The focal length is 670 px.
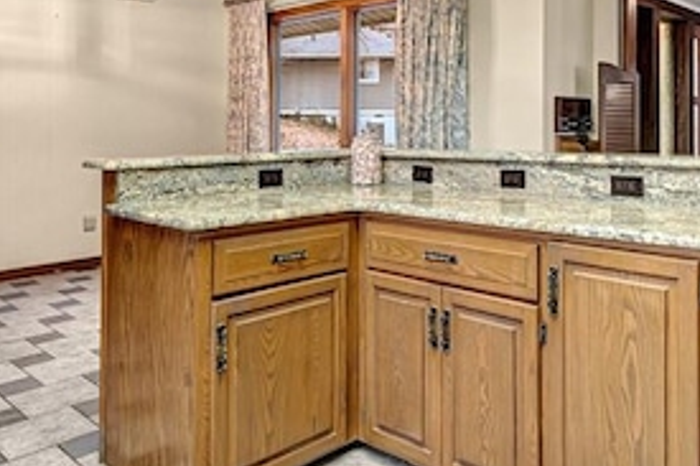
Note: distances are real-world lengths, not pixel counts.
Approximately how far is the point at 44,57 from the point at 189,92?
49.3 inches

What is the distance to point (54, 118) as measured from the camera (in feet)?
17.7

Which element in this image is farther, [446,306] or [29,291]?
[29,291]

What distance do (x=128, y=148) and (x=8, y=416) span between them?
3.22 metres

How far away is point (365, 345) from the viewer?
2.39 m

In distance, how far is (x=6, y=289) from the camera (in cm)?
514

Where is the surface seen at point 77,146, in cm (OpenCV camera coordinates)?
(-213, -74, 556)

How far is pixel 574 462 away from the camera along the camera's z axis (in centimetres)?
185

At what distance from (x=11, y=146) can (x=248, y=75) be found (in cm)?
188

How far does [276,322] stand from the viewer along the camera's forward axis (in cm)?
220

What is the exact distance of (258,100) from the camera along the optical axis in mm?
5858

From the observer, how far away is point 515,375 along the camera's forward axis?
1.96 meters

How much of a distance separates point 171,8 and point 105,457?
4367 mm

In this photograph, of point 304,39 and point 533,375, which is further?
point 304,39

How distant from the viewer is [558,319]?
181 cm

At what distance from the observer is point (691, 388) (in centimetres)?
157

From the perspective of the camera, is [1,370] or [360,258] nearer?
[360,258]

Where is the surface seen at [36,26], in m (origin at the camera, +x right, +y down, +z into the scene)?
(-2.35, -1.60, 5.19)

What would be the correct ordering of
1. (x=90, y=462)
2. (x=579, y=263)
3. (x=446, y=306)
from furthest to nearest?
(x=90, y=462), (x=446, y=306), (x=579, y=263)

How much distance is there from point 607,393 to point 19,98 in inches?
192

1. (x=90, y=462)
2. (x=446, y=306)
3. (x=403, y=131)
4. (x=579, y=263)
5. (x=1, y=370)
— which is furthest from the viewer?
(x=403, y=131)

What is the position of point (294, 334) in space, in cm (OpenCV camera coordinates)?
(-16, 30, 226)

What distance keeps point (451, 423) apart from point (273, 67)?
4.39 meters
